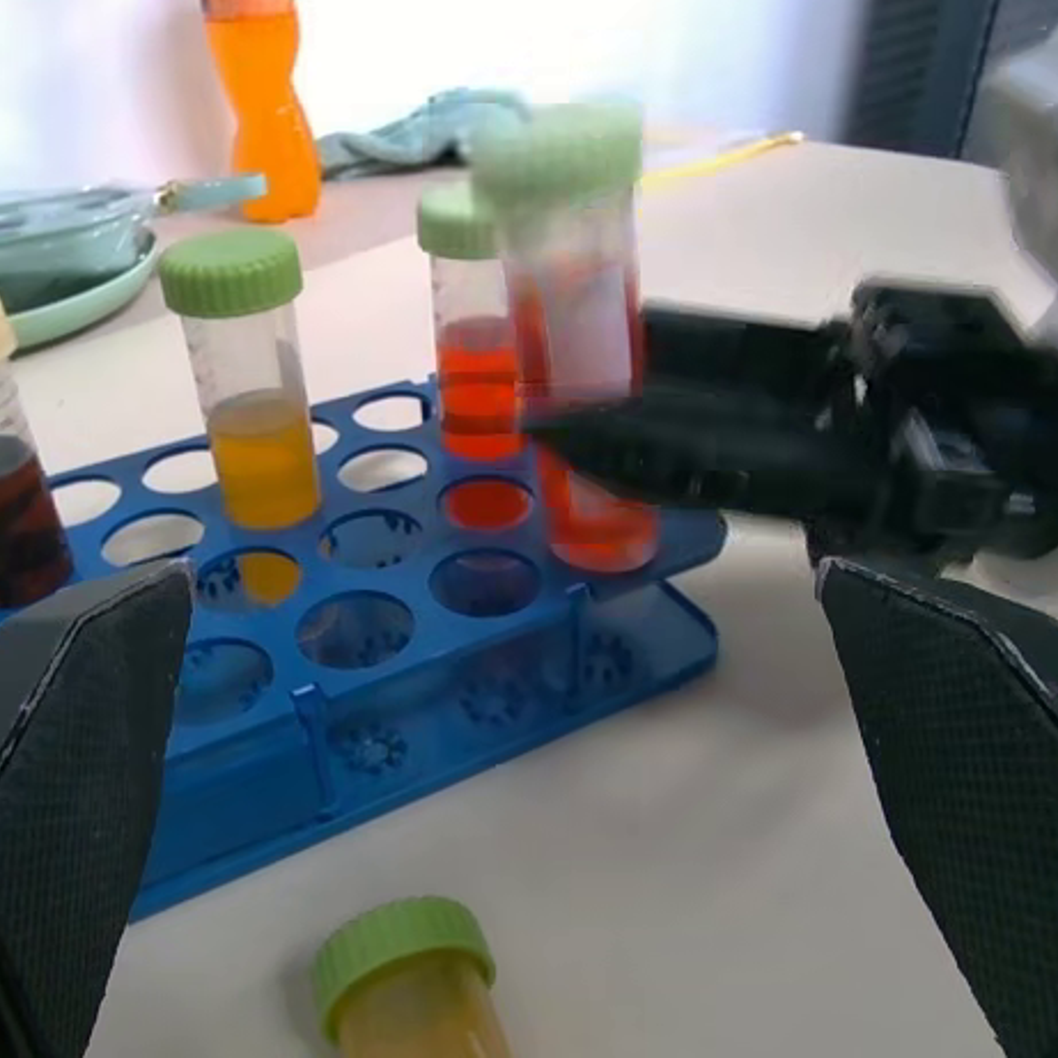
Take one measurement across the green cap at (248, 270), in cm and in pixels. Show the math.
True span: about 3.3 cm
Edge pixels: (161, 285), (299, 262)
Apparent span = sqrt((299 - 161)^2 + (285 - 262)^2) = 140 px
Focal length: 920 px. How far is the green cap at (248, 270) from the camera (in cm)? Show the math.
Distance = focal length * true span / apparent span = 920 * 3.3 / 140 = 21.7 cm
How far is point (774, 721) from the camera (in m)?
0.238
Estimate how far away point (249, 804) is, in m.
0.203
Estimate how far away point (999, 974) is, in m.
0.072
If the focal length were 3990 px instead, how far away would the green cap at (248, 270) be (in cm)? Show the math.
Distance = focal length * true span / apparent span = 3990 * 3.3 / 140 = 94.0 cm
